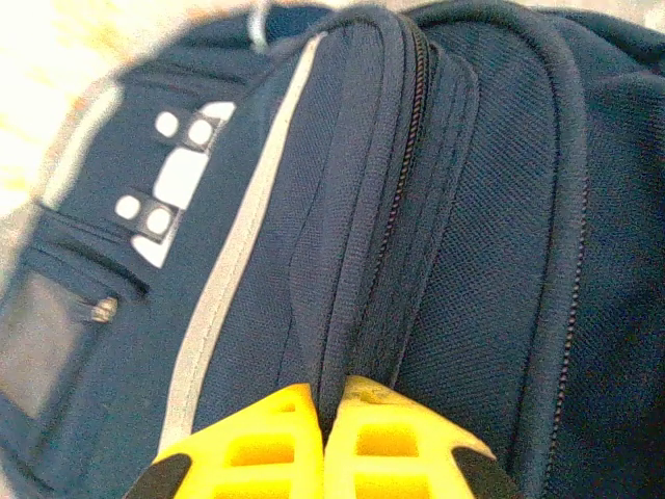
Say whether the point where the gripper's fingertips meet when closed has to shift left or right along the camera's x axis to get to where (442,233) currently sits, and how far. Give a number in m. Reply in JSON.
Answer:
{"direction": "right", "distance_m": 0.027}

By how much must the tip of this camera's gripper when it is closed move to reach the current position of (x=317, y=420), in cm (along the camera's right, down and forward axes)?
(-0.3, -0.5, -2.2)

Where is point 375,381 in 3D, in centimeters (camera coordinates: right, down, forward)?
(1.1, 3.0, 9.5)

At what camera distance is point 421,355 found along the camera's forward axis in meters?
0.095

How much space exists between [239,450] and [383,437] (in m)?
0.025

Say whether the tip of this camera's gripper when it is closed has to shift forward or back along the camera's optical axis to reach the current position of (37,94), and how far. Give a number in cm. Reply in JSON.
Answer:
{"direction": "forward", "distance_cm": 26.6}

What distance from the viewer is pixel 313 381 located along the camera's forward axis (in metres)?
0.082

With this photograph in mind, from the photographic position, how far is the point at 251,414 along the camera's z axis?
75mm

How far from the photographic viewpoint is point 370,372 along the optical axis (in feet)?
0.309

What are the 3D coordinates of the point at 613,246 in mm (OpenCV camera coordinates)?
(77, -1, 108)

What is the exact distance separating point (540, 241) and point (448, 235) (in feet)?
0.066

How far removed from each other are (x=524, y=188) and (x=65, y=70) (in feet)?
1.291

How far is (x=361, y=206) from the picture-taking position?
0.086 m

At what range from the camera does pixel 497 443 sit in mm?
85

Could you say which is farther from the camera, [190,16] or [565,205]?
[190,16]

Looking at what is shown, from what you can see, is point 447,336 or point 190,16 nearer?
point 447,336

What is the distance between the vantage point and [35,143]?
0.404 metres

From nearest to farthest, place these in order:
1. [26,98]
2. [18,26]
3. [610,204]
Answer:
[610,204], [18,26], [26,98]

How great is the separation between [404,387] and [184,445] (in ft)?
0.167

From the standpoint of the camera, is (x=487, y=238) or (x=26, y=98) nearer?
(x=487, y=238)

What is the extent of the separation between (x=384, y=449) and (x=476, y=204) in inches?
2.34

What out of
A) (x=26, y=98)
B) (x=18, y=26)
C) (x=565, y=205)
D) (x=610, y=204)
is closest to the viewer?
(x=565, y=205)

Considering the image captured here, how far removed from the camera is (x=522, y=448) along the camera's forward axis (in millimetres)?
82

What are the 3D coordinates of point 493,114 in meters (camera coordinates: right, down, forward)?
(0.042, -0.034, 0.102)

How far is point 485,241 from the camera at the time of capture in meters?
0.096

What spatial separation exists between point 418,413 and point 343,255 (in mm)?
34

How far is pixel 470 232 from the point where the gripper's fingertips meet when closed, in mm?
51
